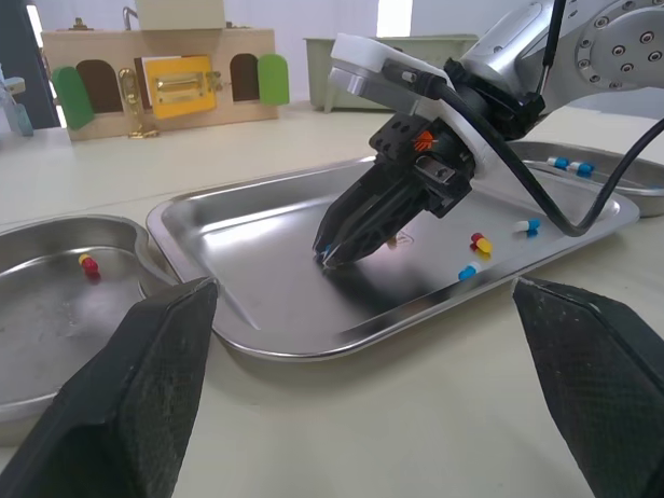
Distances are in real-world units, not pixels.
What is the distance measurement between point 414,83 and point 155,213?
7.05 inches

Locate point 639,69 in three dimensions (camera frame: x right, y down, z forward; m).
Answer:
(0.148, -0.087, 0.202)

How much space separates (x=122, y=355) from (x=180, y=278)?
0.475ft

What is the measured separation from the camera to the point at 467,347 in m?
0.19

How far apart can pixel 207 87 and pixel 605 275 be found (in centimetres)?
53.8

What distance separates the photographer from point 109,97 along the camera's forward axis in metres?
0.55

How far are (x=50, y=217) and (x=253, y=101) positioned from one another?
0.39 m

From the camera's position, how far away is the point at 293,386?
0.17 m

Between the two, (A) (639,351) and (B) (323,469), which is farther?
(B) (323,469)

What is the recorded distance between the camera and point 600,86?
21.5cm

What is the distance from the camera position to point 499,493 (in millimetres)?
131

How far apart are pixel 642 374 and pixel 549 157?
439mm

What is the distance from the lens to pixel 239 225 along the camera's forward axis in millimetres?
310

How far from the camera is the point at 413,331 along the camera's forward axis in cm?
20.1

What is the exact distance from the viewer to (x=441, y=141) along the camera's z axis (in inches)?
8.52

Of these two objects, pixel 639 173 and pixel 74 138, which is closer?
pixel 639 173

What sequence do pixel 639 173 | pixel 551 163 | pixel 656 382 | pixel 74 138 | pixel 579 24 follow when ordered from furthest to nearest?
pixel 74 138 → pixel 551 163 → pixel 639 173 → pixel 579 24 → pixel 656 382

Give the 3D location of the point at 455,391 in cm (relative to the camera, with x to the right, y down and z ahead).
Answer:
(5.0, 5.7, 16.9)

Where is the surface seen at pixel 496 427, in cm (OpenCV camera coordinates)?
(6.0, 6.5, 15.3)

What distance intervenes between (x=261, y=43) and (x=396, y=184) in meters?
0.48

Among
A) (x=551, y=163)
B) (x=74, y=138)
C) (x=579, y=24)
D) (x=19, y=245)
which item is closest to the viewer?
(x=579, y=24)

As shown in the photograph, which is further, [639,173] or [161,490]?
[639,173]

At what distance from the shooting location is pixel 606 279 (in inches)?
9.52
